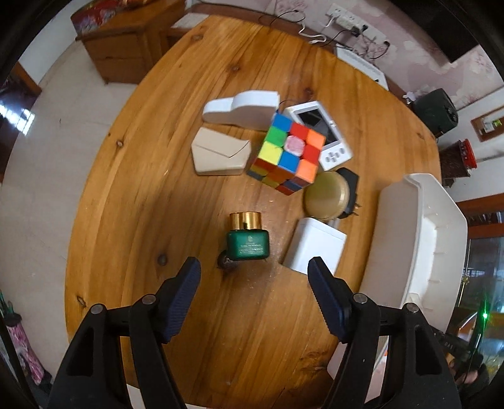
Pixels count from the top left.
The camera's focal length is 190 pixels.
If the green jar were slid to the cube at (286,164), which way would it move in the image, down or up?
Up
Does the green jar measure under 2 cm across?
No
